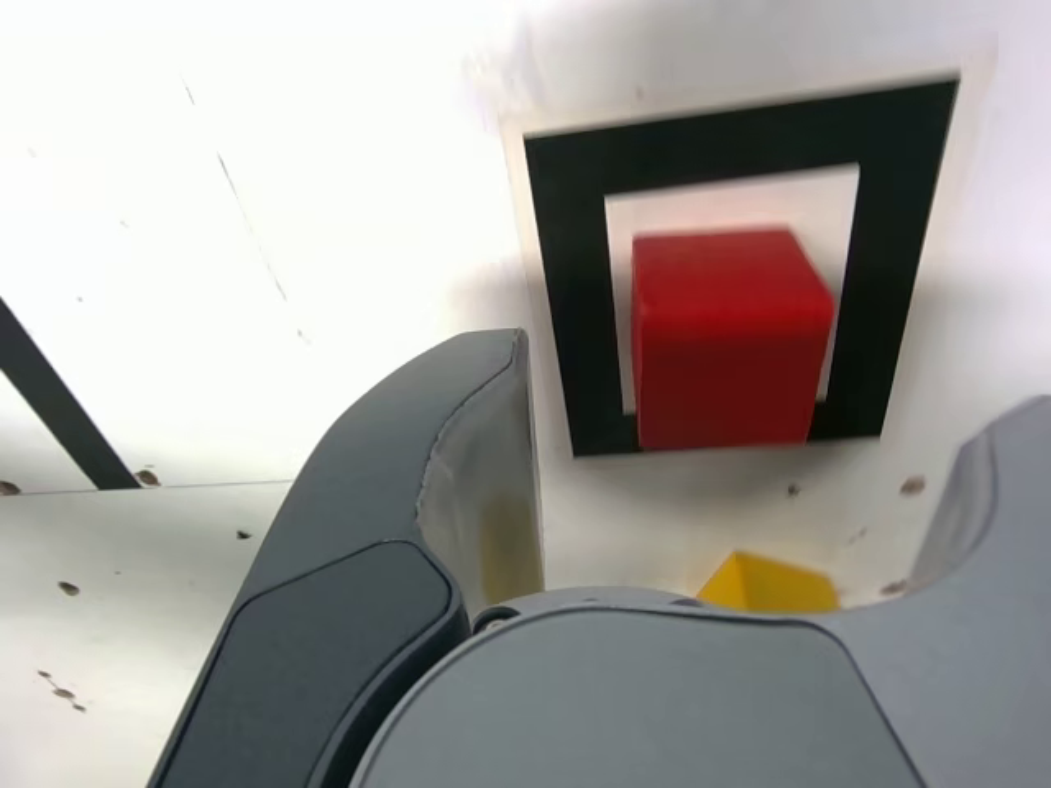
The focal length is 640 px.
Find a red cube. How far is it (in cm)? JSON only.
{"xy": [731, 307], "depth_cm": 13.5}
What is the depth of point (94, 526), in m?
0.266
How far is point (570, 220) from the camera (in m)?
0.167
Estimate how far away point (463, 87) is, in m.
0.150
